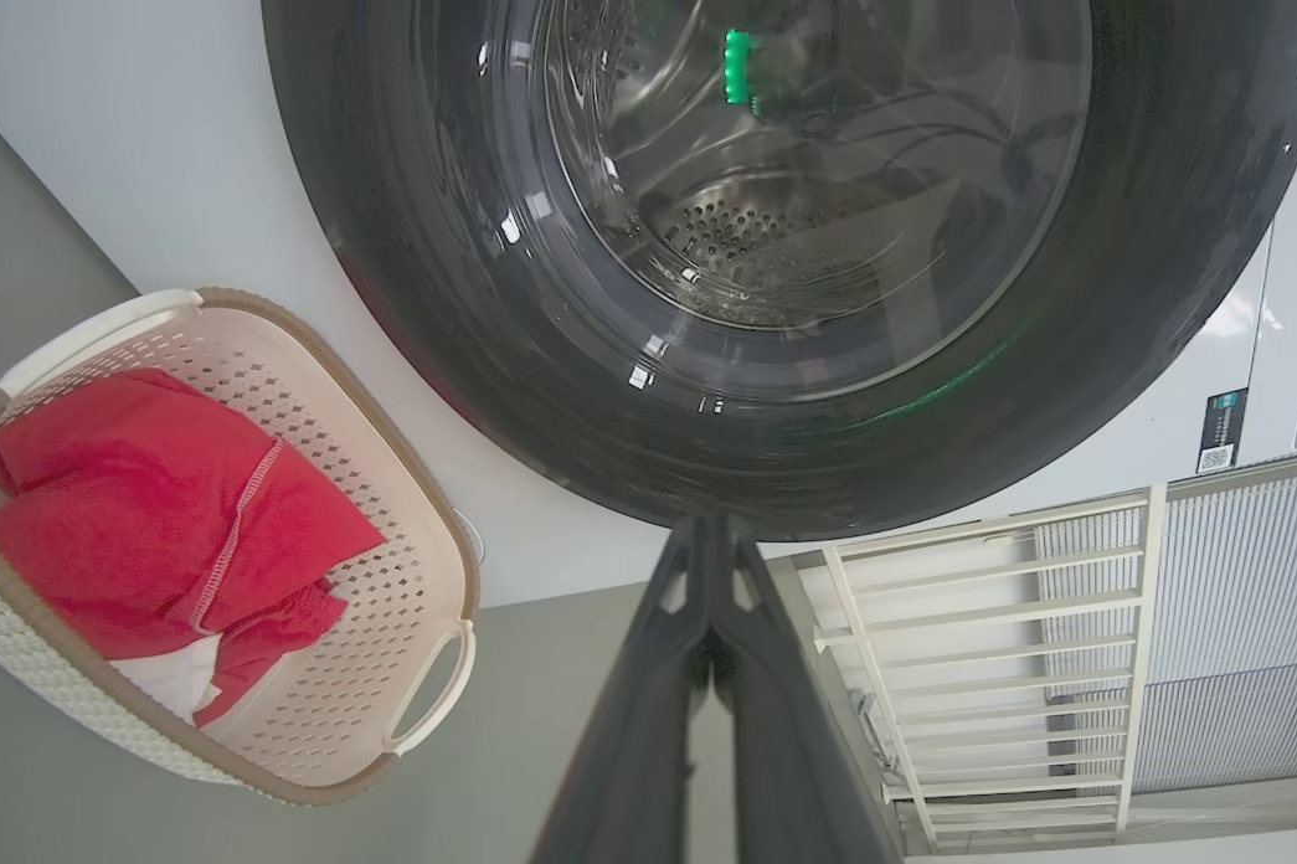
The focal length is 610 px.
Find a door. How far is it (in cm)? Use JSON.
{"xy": [510, 371], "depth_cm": 38.1}
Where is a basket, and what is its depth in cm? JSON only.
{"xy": [305, 704], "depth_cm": 42.6}
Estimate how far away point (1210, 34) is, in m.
0.242
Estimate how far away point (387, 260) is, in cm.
34.3
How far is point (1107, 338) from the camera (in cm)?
32.5
